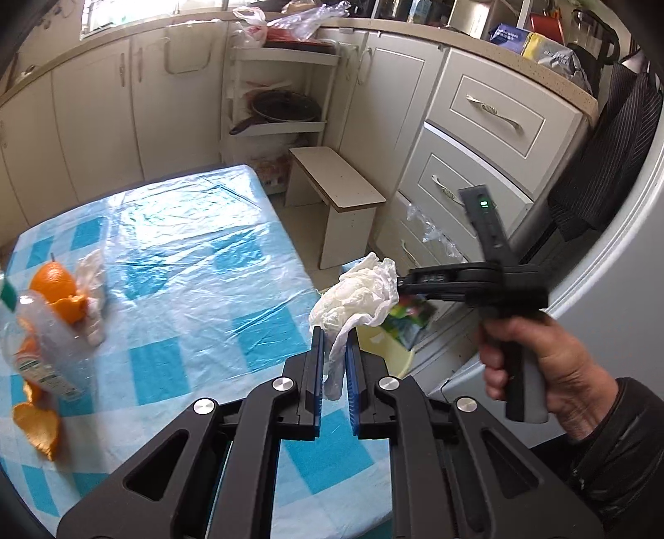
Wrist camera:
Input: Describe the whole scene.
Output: This is a kitchen with pale cabinets and drawers around a table covered in a blue and white checked plastic cloth. Black gripper jaws hold a crumpled white piece of material, while a person's hand on the right grips a black handheld device. Oranges, peel and a clear plastic container sit at the left side of the table.
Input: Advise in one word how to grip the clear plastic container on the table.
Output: Gently
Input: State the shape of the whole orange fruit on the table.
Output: It is round, like a ball.
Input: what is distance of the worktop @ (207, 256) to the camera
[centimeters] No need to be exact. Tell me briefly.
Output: 26cm, roughly.
